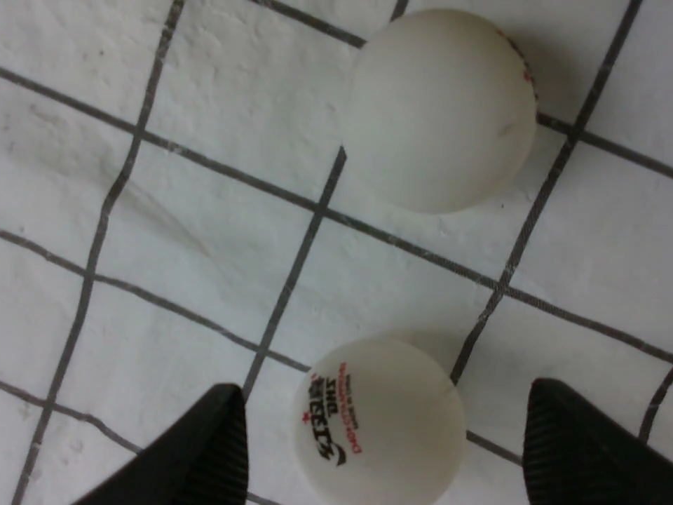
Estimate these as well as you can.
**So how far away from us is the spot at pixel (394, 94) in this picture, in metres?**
Close to 0.116 metres.

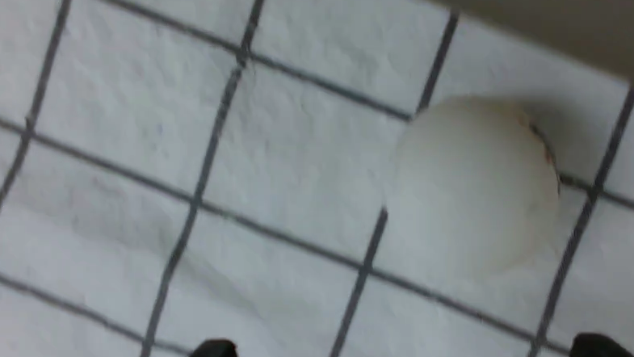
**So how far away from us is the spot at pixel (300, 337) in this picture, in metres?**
Close to 0.196 metres.

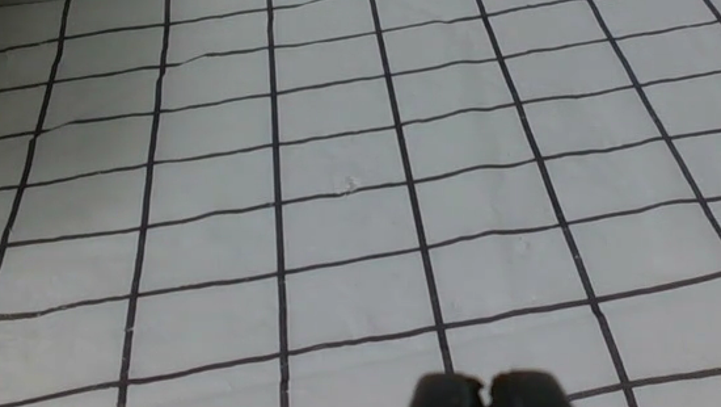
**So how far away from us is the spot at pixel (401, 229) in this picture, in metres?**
Close to 0.408 metres.

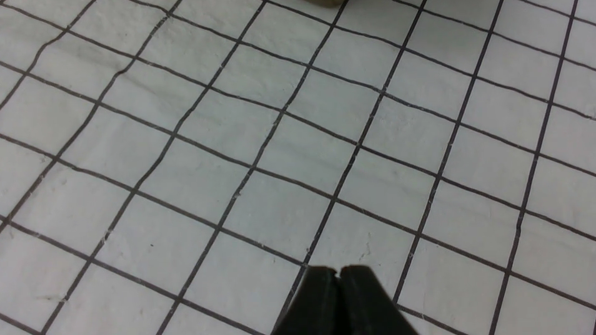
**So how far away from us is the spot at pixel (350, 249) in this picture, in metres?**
Close to 0.290 metres.

